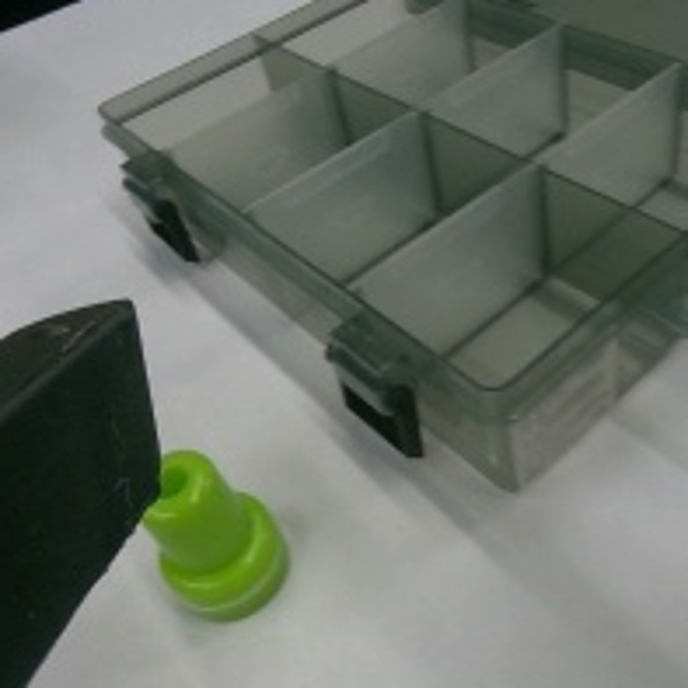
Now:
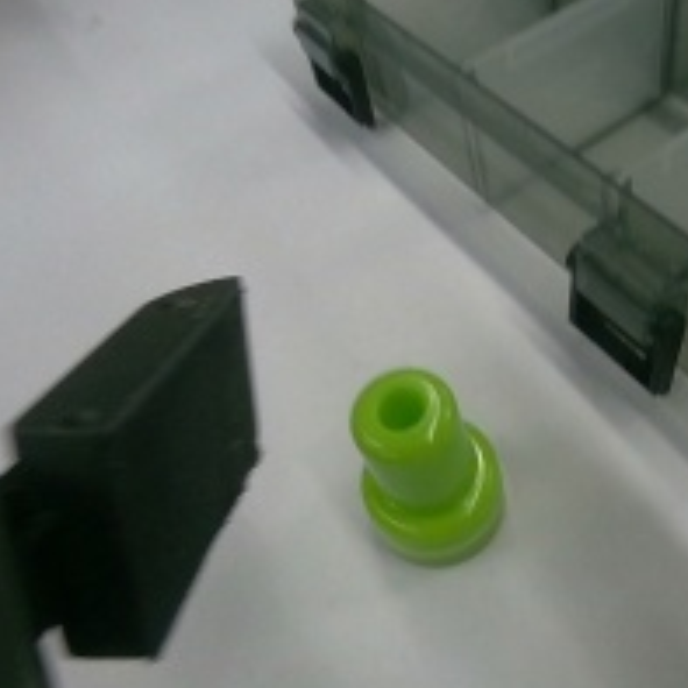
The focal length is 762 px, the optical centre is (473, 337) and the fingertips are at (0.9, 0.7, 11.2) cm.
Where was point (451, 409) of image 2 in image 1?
[213, 479]
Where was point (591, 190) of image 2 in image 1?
[335, 298]
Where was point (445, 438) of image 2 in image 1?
[208, 502]
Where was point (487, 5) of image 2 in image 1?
[291, 154]
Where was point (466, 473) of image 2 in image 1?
[241, 534]
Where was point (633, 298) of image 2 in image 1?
[367, 380]
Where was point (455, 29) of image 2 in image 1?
[259, 177]
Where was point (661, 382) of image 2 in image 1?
[414, 448]
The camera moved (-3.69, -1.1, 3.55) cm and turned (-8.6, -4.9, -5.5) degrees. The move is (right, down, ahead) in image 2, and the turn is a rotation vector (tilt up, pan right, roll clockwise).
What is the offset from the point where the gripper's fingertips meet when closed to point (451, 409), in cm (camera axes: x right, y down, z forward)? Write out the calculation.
Match in image 1: (213, 479)
Lens distortion: small
Corrected for the turn = (213, 479) rotated by (8.6, 4.9, 5.5) degrees = (280, 340)
Shift in x = 280 - 451 = -171 px
Pixels from centre = 280 - 473 = -193 px
Depth = (focal length * move right - pixels from centre * move ahead) / shift = (762 * (-3.69) - (-193) * 3.55) / (-171) = (-2811.78 - (-685.15)) / (-171) = -2126.63 / (-171) = 12.4 cm
Right of the camera = (x - centre x) * depth / focal length = (451 - 473) * 12.4 / 762 = -0.4 cm
Down from the camera = (y - centre y) * depth / focal length = (409 - 337) * 12.4 / 762 = 1.2 cm
From the fingertips = (right, down, depth) - fingertips = (-0.4, 1.2, 12.4) - (0.9, 0.7, 11.2) = (-1.3, 0.5, 1.2) cm
Between the fingers? maybe
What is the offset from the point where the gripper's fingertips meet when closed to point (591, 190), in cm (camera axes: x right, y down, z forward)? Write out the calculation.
Match in image 1: (335, 298)
Lens distortion: small
Corrected for the turn = (335, 298) rotated by (8.6, 4.9, 5.5) degrees = (409, 173)
Shift in x = 409 - 591 = -182 px
Pixels from centre = 409 - 473 = -64 px
Depth = (focal length * move right - pixels from centre * move ahead) / shift = (762 * (-3.69) - (-64) * 3.55) / (-182) = (-2811.78 - (-227.2)) / (-182) = -2584.58 / (-182) = 14.2 cm
Right of the camera = (x - centre x) * depth / focal length = (591 - 473) * 14.2 / 762 = 2.2 cm
Down from the camera = (y - centre y) * depth / focal length = (190 - 337) * 14.2 / 762 = -2.7 cm
From the fingertips = (right, down, depth) - fingertips = (2.2, -2.7, 14.2) - (0.9, 0.7, 11.2) = (1.3, -3.4, 3.0) cm
Between the fingers? no
